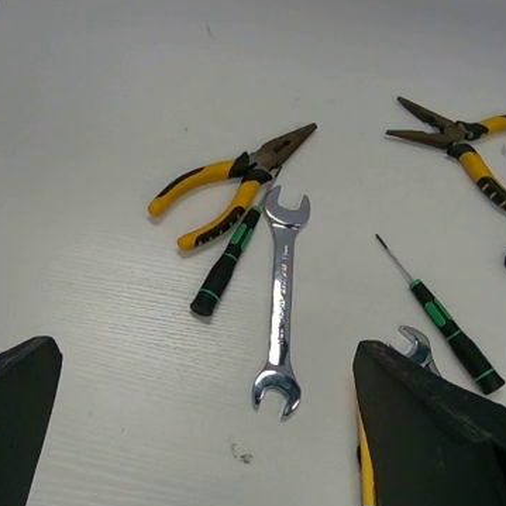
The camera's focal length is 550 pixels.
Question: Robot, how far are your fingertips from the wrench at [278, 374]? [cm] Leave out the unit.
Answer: 24.7

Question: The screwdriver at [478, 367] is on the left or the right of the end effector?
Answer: right

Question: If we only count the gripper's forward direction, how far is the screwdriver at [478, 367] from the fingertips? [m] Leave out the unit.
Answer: 0.125

